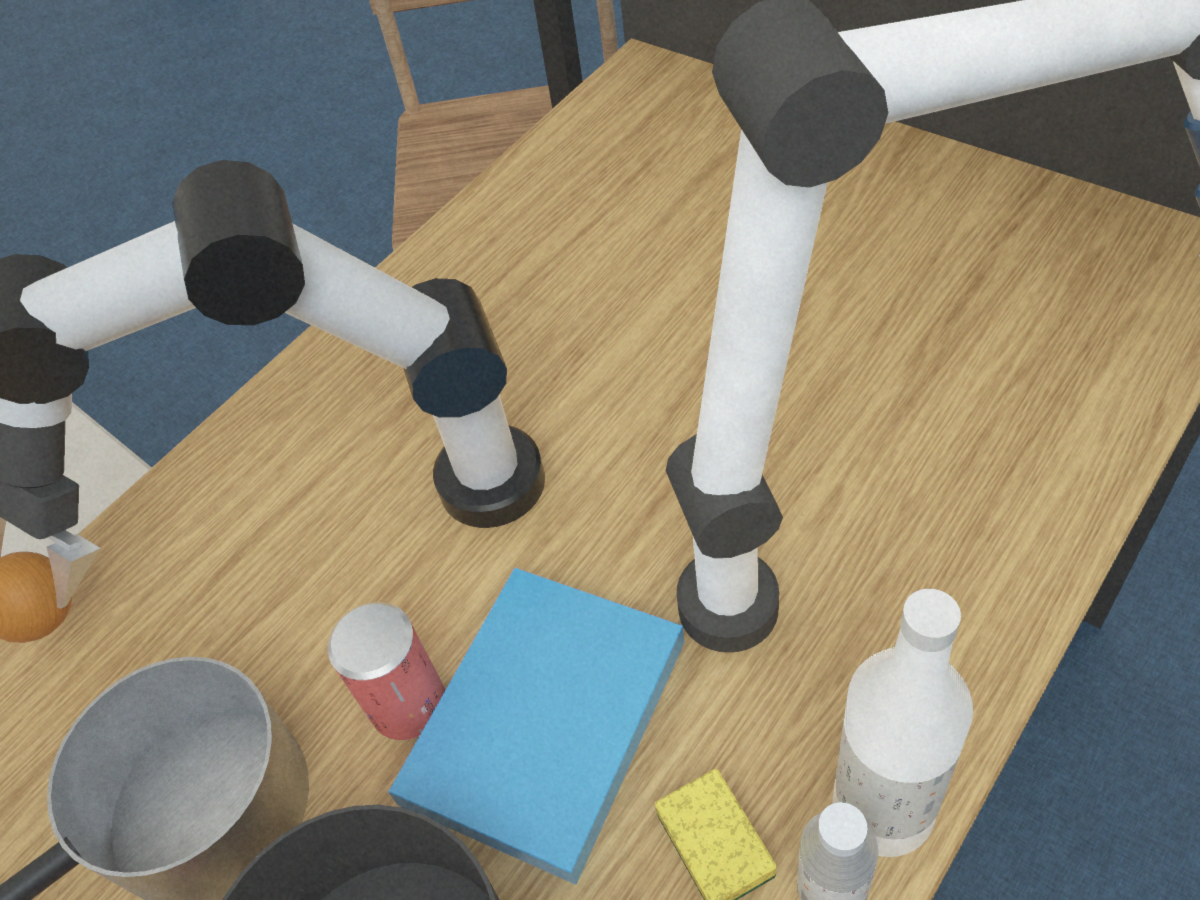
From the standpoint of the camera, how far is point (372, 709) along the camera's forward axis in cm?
86.7

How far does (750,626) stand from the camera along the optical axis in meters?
0.91

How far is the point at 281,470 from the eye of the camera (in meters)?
1.11

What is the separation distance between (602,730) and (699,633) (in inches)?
4.58

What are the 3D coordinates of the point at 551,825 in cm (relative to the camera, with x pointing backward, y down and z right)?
(-82.8, 28.1, -3.6)

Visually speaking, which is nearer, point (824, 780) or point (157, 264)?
point (157, 264)

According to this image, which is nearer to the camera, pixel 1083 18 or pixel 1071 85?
pixel 1083 18

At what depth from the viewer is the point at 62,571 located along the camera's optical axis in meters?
0.91

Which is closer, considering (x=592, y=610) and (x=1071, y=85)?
(x=592, y=610)

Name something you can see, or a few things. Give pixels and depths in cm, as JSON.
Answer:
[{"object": "bottle", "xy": [836, 855], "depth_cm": 70.0}]

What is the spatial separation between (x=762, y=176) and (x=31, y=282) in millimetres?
571

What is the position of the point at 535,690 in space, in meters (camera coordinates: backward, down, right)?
(-0.896, 0.195, -0.052)

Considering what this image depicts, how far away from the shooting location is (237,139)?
2.87m

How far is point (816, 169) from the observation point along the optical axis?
0.56 m

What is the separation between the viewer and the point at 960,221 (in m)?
1.21

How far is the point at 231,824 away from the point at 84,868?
7.32 inches

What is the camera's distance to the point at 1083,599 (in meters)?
0.92

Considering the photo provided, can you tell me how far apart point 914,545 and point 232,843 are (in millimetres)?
604
